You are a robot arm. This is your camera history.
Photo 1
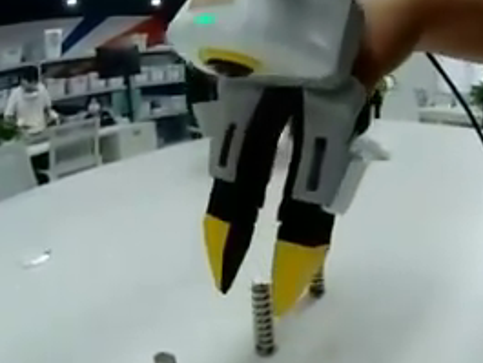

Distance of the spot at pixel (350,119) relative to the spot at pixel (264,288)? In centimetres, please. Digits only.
13.0
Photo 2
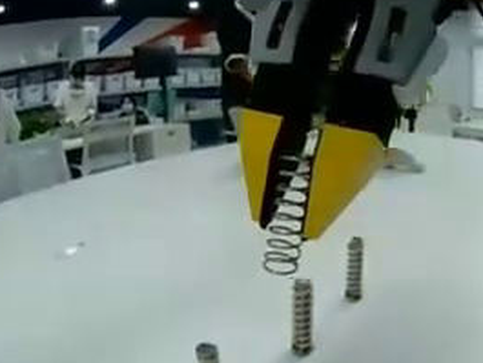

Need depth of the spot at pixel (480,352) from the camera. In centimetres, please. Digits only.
23.1
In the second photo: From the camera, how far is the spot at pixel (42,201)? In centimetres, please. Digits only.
89.2
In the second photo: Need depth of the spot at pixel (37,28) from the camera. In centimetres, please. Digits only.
428.7
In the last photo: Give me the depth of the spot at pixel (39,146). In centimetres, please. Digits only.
116.5
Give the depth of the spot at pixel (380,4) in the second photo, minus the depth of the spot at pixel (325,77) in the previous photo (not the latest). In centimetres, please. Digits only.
-2.4
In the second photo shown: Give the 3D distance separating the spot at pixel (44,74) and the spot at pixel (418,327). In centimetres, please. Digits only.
521.5
